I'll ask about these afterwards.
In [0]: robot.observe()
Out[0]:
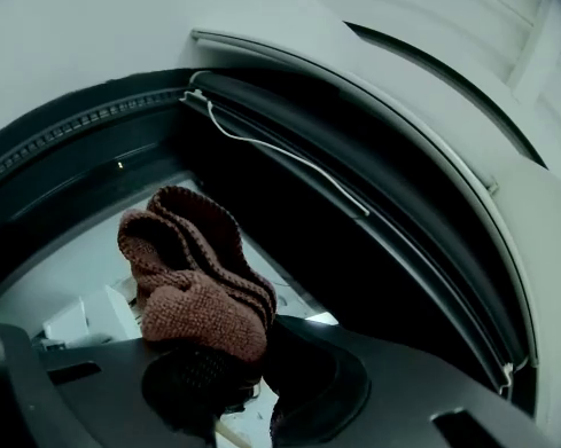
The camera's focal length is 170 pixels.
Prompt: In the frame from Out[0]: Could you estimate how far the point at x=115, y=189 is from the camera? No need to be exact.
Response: 0.24 m

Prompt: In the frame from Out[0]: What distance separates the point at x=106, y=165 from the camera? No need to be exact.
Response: 0.20 m

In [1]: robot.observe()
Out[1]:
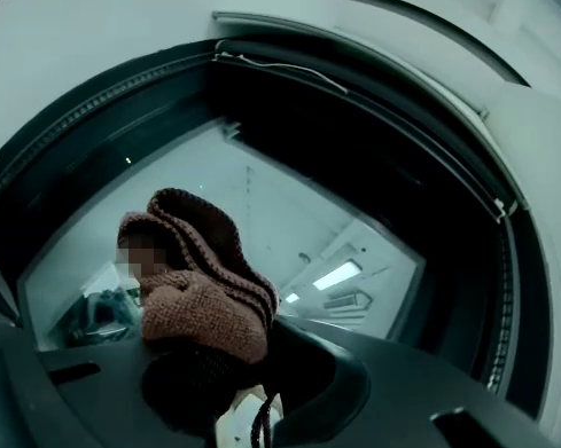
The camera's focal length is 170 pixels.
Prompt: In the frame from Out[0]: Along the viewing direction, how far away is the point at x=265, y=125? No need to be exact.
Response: 0.22 m

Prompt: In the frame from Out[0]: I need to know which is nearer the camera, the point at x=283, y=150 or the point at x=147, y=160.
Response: the point at x=283, y=150

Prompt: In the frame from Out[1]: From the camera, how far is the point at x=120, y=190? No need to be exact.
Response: 0.34 m

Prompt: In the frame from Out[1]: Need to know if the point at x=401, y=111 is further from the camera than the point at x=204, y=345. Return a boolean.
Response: true

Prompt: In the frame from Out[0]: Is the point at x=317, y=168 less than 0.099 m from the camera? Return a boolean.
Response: false

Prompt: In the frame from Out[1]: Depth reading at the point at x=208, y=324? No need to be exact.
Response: 0.06 m

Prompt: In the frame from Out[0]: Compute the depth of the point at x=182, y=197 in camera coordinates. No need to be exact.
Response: 0.08 m

